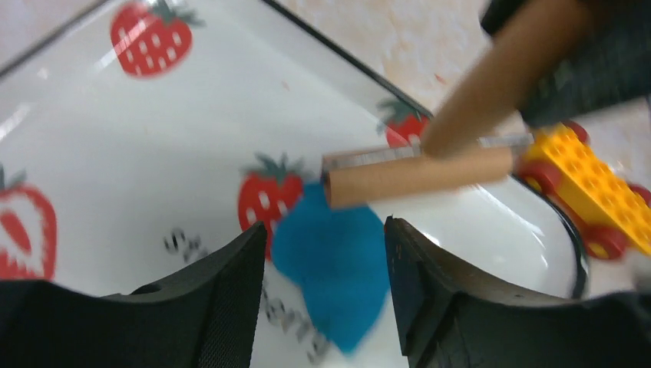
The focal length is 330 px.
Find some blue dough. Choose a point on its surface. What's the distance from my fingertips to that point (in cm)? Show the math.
Where the fingertips would meet: at (330, 227), depth ≈ 14.9 cm
Blue dough: at (328, 253), depth ≈ 19.7 cm
Ahead = object depth - fingertip depth = 19.7 - 14.9 = 4.8 cm
Right of the fingertips ≈ -0.1 cm
Down from the fingertips ≈ 2.2 cm
Straight-line distance = √(ahead² + right² + down²) = √(4.8² + (-0.1)² + 2.2²) = 5.3 cm
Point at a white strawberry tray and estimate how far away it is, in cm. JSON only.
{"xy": [137, 126], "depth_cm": 19.5}
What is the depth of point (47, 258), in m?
0.166
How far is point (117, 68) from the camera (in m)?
0.202
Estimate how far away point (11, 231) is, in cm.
16.6
